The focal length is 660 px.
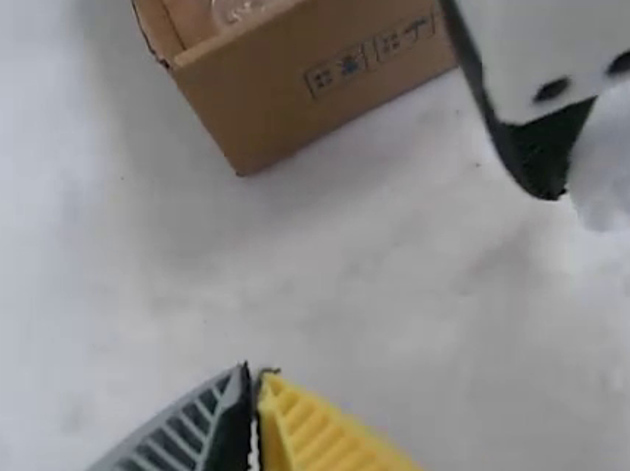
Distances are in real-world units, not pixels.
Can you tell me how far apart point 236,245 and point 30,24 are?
16.6 centimetres

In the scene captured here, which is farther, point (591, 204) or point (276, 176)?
point (276, 176)

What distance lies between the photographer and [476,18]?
94 millimetres

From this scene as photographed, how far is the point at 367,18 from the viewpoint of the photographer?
0.192m

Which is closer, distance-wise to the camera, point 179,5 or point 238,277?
point 238,277

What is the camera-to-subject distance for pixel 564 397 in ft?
0.531

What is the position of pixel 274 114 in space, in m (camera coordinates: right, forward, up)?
(-0.012, 0.203, 0.037)

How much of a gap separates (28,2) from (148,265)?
167 mm

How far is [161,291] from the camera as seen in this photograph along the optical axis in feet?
0.680

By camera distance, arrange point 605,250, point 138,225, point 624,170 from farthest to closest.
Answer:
1. point 138,225
2. point 605,250
3. point 624,170

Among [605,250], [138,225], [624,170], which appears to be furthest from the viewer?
[138,225]

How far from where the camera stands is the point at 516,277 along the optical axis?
18.0 centimetres

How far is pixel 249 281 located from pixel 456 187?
0.223 ft

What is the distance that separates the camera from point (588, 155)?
145 mm

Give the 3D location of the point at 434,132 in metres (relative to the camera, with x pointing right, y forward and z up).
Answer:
(0.037, 0.211, 0.032)

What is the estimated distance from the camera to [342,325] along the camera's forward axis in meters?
0.186

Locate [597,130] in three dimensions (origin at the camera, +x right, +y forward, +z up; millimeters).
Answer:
(60, 145, 22)

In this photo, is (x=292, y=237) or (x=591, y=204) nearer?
(x=591, y=204)

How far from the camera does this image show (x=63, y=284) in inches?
8.63

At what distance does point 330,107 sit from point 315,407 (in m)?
0.117

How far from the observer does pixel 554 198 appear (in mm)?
156

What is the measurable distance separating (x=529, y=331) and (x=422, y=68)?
93mm

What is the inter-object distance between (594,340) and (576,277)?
0.059ft
